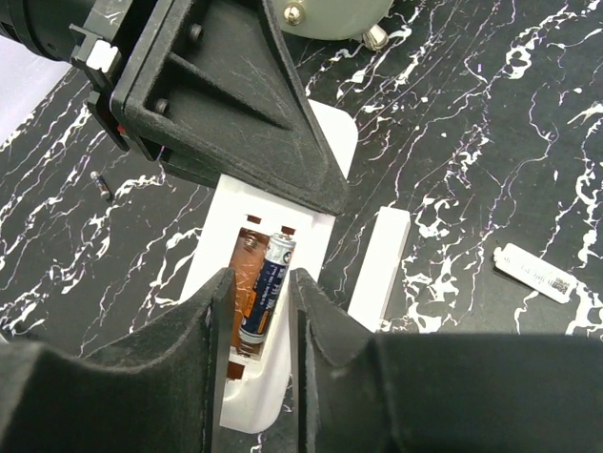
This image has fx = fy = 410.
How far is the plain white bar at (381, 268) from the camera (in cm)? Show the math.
Actual size: about 2.7 cm
Edge pixels: (363, 263), (396, 273)
Size in pixels = sqrt((396 - 363)^2 + (273 - 263)^2) = 34 px
Distance = focal length * actual size / size in pixels = 410 * 2.7 / 34 = 32.6 cm
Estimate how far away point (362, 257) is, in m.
0.374
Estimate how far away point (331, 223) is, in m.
0.164
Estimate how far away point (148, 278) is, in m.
0.428
